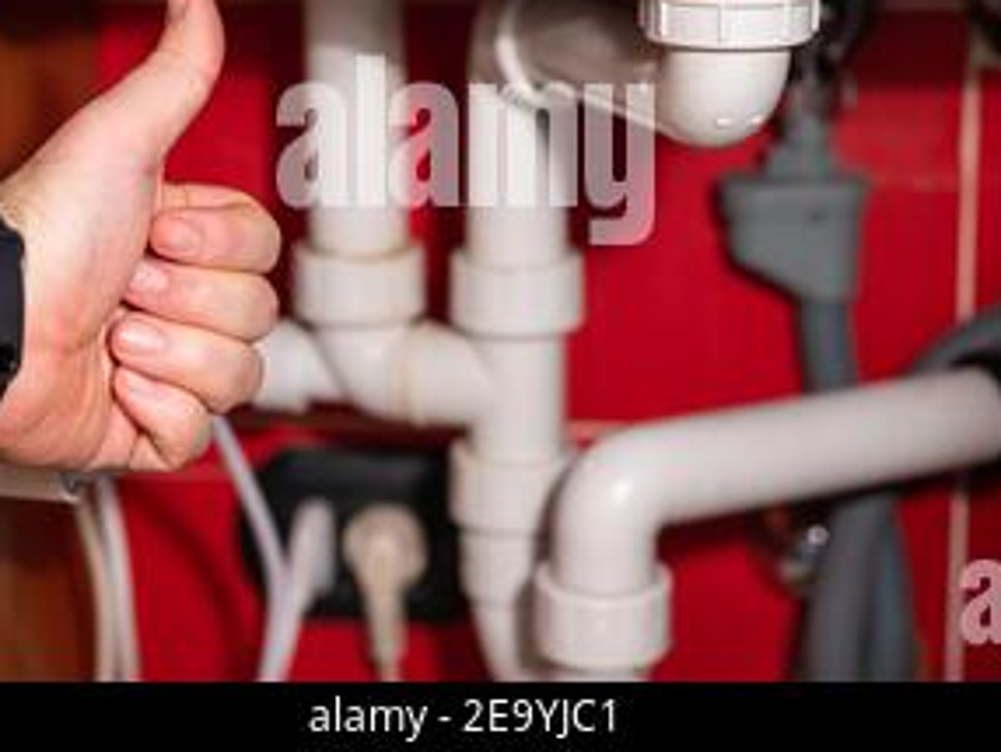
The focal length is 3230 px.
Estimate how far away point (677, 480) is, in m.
1.311
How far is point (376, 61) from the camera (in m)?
1.340
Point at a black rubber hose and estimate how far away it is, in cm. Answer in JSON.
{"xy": [855, 543], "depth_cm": 140.2}
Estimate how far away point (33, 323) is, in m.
1.132
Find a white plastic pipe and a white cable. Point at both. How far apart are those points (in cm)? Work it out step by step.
White plastic pipe: pixel (516, 355), depth ≈ 135.8 cm
White cable: pixel (260, 543), depth ≈ 143.1 cm
Gap across the image ≈ 14.2 cm
Depth gap = 143.1 - 135.8 = 7.3 cm
Straight-line distance = √(gap across the image² + depth gap²) = √(14.2² + 7.3²) = 16.0 cm
